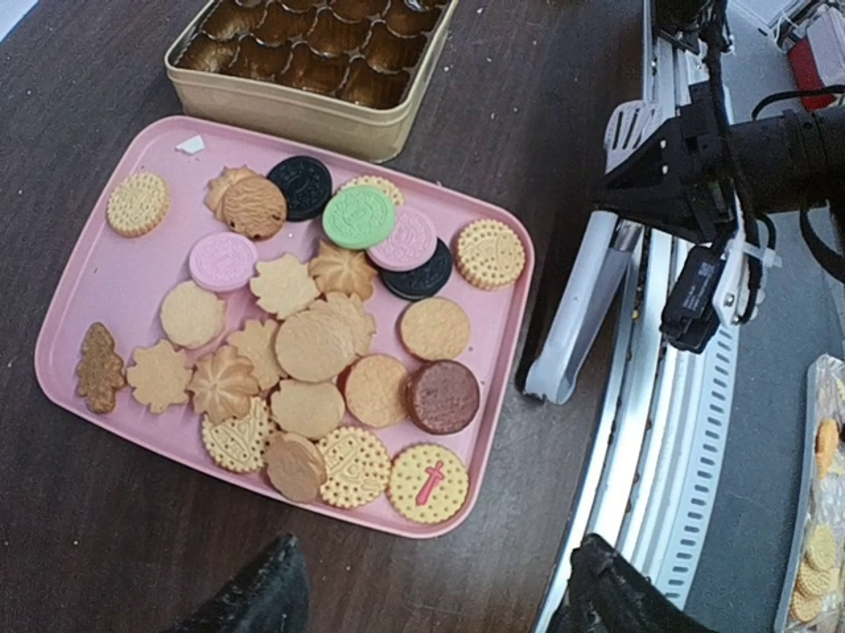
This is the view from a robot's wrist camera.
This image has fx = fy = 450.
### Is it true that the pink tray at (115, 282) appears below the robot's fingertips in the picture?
No.

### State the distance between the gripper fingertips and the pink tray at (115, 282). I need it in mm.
Close to 276 mm.

